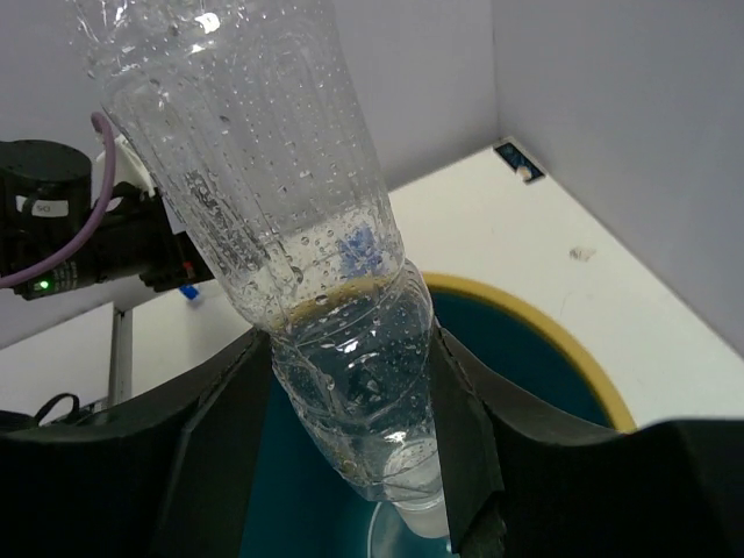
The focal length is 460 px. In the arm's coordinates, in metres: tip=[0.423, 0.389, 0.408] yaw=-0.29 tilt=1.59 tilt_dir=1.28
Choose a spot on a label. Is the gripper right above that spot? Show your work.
Label: pixel (44, 208)
Spot straight below the gripper: (353, 336)
Error right in the picture ~ -0.237 m
Error up in the picture ~ 0.160 m
Picture right, in the arm's axes = (cos(yaw), sin(yaw)) = (cos(-0.29), sin(-0.29)) = (0.958, -0.286)
Picture up, in the arm's axes = (-sin(yaw), cos(yaw)) = (0.286, 0.958)
Move = error right * picture right + error up * picture up = -0.237 * (0.958, -0.286) + 0.160 * (0.286, 0.958) = (-0.181, 0.221) m
Goal = tip + move = (0.423, 0.389) + (-0.181, 0.221) = (0.242, 0.610) m
Distance to move = sqrt((-0.181)**2 + 0.221**2) = 0.286 m
Lined up (within 0.02 m)? 0.286 >= 0.02, so no
